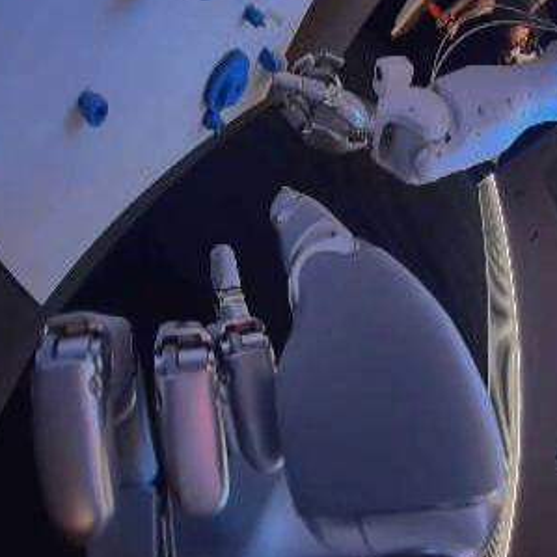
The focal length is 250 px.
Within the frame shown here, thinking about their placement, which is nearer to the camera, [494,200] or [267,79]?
[267,79]

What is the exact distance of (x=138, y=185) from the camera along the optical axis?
23.3 centimetres

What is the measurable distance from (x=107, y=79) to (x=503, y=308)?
89.15 inches

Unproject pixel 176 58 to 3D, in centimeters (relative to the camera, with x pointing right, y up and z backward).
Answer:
(-8.0, 13.5, -15.9)

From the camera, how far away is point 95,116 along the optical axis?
0.104 m

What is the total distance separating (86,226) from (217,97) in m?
0.163

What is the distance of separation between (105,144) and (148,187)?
104 mm

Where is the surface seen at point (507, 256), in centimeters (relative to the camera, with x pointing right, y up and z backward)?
(186.9, 17.9, -153.6)

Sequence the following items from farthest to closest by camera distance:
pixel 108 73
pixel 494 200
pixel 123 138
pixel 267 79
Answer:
pixel 494 200 > pixel 267 79 > pixel 123 138 > pixel 108 73

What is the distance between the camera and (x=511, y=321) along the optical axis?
135.9 centimetres

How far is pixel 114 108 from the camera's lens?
13.8 centimetres

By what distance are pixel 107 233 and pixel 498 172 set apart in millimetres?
2932

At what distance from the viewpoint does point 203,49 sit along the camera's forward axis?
0.586ft

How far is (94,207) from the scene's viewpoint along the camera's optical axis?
0.602ft

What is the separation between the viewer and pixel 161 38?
0.132m

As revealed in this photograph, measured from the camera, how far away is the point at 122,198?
0.218 m

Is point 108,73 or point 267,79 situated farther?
point 267,79

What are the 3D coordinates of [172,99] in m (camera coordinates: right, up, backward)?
(-0.094, 0.126, -0.192)

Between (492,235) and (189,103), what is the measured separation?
245.7 centimetres

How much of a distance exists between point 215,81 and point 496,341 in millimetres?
2102

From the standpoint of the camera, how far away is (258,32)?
0.225 meters

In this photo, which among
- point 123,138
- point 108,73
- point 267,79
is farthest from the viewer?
point 267,79
